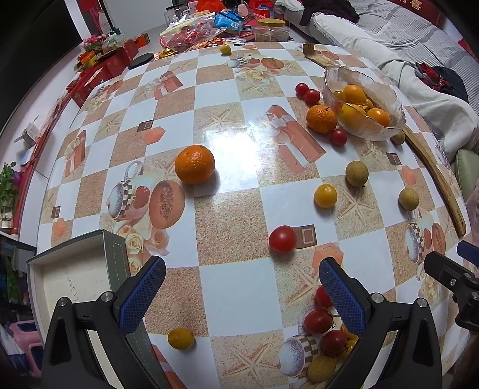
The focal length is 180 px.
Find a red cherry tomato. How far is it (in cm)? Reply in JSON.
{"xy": [281, 238], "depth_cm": 14.0}
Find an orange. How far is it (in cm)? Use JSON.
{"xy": [195, 161], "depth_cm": 15.6}
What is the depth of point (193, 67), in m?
0.275
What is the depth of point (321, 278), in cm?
10.4
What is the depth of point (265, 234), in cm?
16.0
